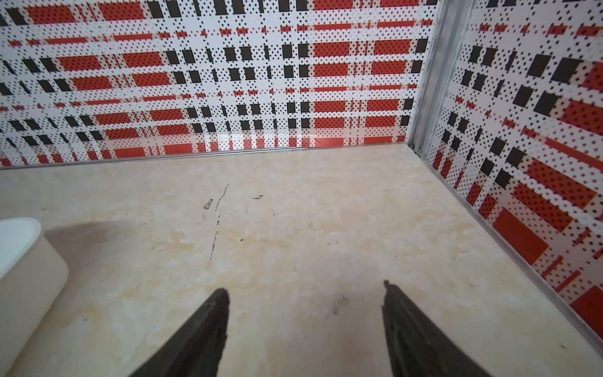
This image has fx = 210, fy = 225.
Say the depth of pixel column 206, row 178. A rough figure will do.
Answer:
43 centimeters
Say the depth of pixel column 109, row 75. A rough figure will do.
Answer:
42 centimeters
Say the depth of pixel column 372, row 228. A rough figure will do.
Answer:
29 centimeters
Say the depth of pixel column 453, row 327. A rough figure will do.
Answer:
19 centimeters
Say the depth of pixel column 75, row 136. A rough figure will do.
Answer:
47 centimeters
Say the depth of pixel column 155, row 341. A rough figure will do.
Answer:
19 centimeters
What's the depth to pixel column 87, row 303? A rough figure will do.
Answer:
22 centimeters
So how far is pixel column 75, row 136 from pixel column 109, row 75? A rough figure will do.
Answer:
17 centimeters
